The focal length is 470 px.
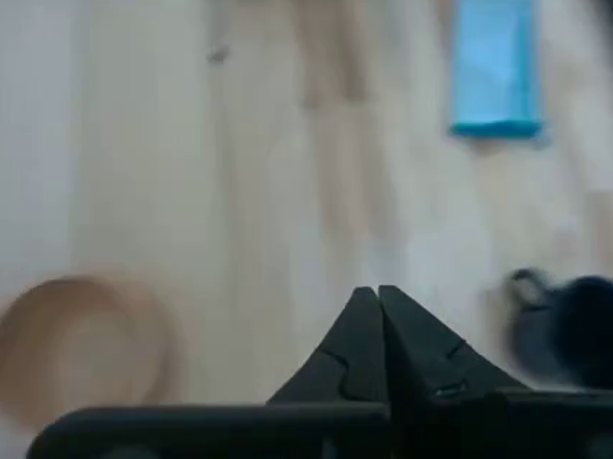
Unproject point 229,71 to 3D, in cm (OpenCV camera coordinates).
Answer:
(-8.7, -18.0, 53.3)

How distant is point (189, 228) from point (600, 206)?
449 millimetres

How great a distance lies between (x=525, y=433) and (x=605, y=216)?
0.563 metres

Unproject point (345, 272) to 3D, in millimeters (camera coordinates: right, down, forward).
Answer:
(40, 44, 476)

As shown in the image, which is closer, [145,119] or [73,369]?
[73,369]

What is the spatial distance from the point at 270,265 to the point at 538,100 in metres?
0.363

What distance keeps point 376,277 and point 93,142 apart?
0.284 m

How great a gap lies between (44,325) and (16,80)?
0.629ft

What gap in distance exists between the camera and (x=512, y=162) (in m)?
0.519

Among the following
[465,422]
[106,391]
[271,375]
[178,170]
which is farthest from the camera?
[271,375]

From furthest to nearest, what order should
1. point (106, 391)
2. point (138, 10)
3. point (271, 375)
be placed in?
1. point (271, 375)
2. point (138, 10)
3. point (106, 391)

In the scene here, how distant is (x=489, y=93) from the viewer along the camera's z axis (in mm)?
525

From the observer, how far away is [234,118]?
20.37 inches

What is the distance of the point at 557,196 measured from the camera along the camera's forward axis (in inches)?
20.10

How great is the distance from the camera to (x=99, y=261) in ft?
1.045

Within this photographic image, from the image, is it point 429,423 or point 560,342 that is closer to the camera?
point 429,423

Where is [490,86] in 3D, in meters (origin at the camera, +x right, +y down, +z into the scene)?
(0.212, -0.165, 0.528)

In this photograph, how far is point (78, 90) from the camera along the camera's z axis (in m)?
0.354

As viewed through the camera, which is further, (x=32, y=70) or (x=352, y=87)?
(x=352, y=87)

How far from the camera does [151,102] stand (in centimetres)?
35.5

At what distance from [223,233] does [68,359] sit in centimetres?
12.4

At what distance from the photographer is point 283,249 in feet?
1.573

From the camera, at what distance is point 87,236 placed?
32.3cm
